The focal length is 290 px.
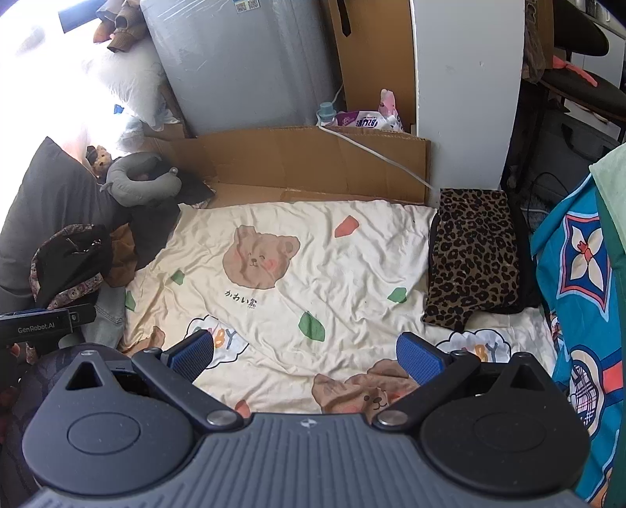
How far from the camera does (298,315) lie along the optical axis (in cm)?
64.5

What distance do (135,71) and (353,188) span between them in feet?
2.725

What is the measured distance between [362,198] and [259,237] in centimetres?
32.1

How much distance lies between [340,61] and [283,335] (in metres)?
0.865

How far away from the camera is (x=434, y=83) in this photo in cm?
50.1

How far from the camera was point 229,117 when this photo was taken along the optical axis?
826 mm

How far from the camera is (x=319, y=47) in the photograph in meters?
0.743

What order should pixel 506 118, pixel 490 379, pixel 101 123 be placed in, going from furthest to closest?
pixel 101 123
pixel 506 118
pixel 490 379

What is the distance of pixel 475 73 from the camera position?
44.3 cm

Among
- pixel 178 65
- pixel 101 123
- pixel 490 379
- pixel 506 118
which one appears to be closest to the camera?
pixel 490 379

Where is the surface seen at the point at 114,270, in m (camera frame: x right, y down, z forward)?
(-0.611, 0.015, 0.762)

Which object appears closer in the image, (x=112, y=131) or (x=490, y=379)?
(x=490, y=379)

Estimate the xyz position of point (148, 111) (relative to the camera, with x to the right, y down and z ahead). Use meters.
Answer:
(-0.550, -0.525, 0.780)

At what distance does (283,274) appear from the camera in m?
0.719

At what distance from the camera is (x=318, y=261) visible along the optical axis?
0.722 m

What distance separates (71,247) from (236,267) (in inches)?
20.81

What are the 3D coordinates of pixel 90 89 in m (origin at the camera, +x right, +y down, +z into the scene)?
(-0.790, -0.634, 0.675)

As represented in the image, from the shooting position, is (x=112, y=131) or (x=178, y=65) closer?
(x=178, y=65)

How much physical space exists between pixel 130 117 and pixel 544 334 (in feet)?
4.611

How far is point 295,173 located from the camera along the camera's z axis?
2.893 ft

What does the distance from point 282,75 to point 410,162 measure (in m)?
0.423

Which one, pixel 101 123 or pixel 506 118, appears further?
pixel 101 123

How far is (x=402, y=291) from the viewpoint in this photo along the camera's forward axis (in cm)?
61.2
